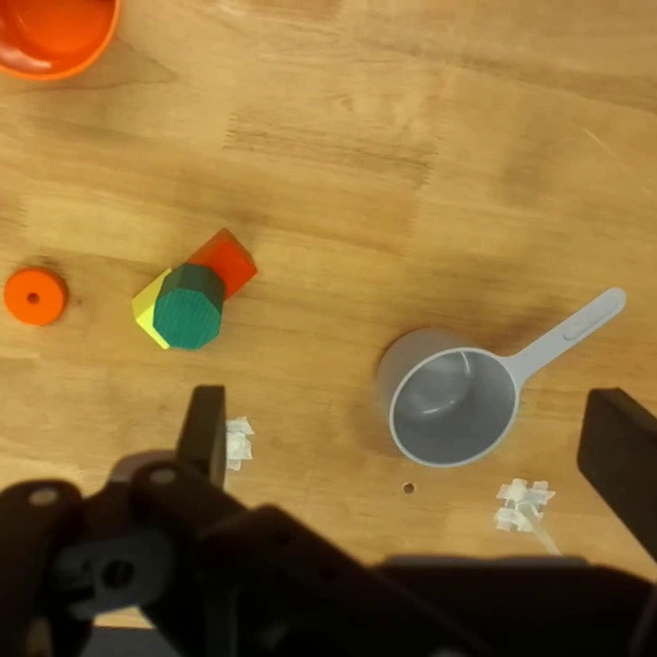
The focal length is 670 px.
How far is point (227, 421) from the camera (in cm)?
47.6
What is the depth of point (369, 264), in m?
0.449
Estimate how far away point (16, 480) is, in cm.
48.0
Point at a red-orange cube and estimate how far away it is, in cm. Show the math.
Location: (224, 256)
Opposite edges: (206, 244), (245, 282)
Span in the image = √((245 − 206)² + (282 − 244)²) = 54 px
Physical span ≈ 3.3 cm
Depth = focal length × physical span ÷ span in the image = 670 × 3.3 ÷ 54 = 40.9 cm
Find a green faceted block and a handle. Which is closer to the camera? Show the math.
Green faceted block: pixel (187, 311), depth ≈ 36.9 cm
Handle: pixel (580, 325), depth ≈ 42.6 cm
Comparison: 36.9 < 42.6
Closer to the camera: green faceted block
